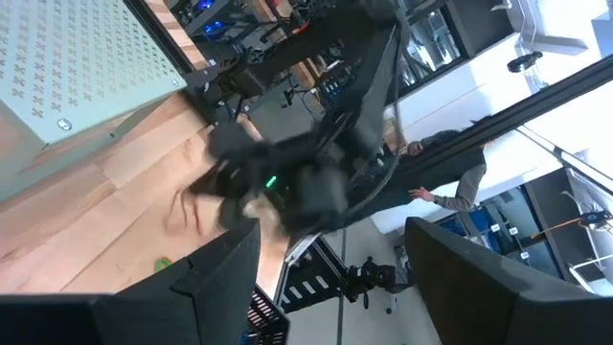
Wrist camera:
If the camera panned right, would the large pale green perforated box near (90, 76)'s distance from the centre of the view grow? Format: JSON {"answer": "yes"}
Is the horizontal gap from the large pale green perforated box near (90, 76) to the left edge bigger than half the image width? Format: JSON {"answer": "no"}
